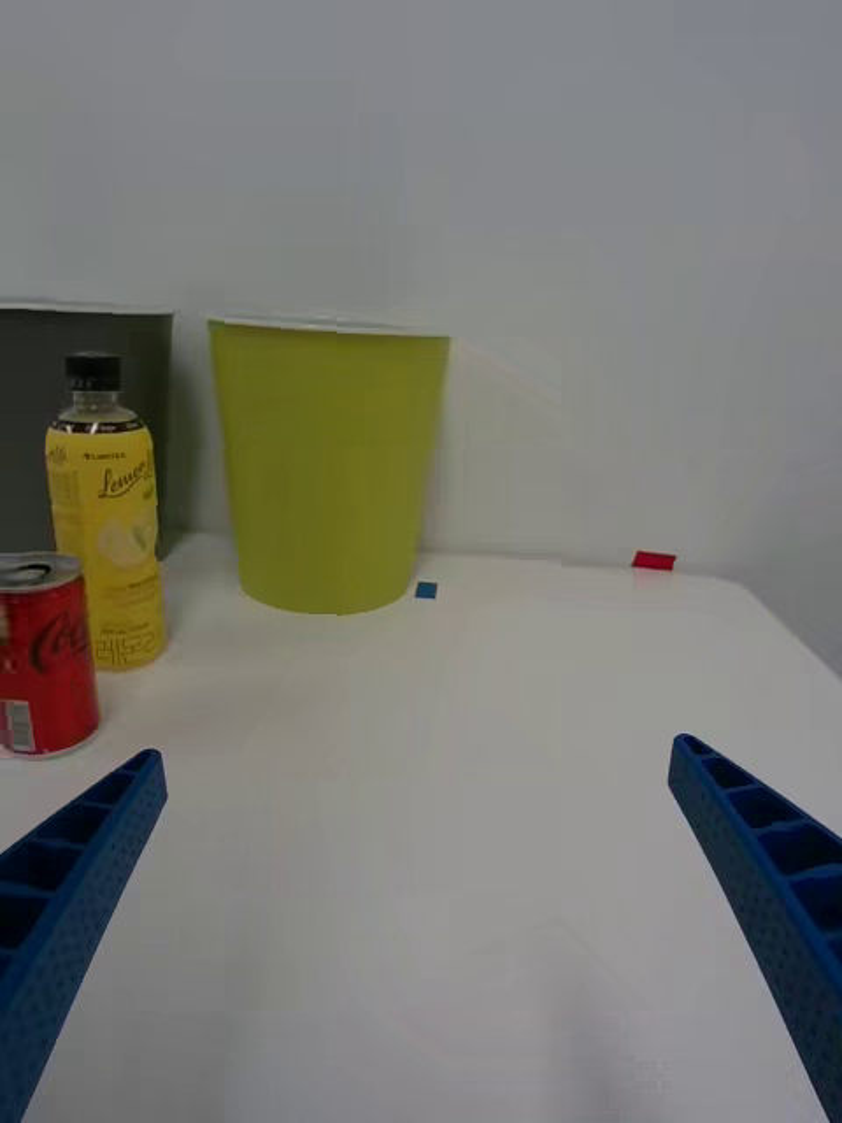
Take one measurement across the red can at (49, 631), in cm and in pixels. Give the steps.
Real size ~ 11.1 cm
Endpoints: (49, 553), (49, 755)
Apparent size = 755 - 553 = 202 px
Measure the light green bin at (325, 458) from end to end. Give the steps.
Real size ~ 23.0 cm
Endpoints: (316, 610), (330, 323)
Apparent size = sqrt((330 - 316)**2 + (610 - 323)**2) = 287 px
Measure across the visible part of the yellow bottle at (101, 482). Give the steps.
Real size ~ 20.5 cm
Endpoints: (90, 354), (119, 668)
Apparent size = sqrt((119 - 90)**2 + (668 - 354)**2) = 315 px
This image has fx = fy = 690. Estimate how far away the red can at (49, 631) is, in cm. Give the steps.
Distance from the camera = focal length * real size / apparent size = 690 * 11.1 / 202 = 37.9 cm
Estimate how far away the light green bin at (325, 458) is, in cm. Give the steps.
Distance from the camera = focal length * real size / apparent size = 690 * 23.0 / 287 = 55.3 cm
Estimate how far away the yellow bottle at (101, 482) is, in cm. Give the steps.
Distance from the camera = focal length * real size / apparent size = 690 * 20.5 / 315 = 44.9 cm
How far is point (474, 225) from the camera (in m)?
0.607
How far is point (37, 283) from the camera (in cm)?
63.9
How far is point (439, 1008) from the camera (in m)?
0.264
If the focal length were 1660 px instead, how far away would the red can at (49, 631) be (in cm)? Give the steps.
Distance from the camera = focal length * real size / apparent size = 1660 * 11.1 / 202 = 91.2 cm
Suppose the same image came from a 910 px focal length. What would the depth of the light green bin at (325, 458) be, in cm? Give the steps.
Distance from the camera = focal length * real size / apparent size = 910 * 23.0 / 287 = 72.9 cm
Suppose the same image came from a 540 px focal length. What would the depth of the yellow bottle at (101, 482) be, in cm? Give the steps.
Distance from the camera = focal length * real size / apparent size = 540 * 20.5 / 315 = 35.1 cm
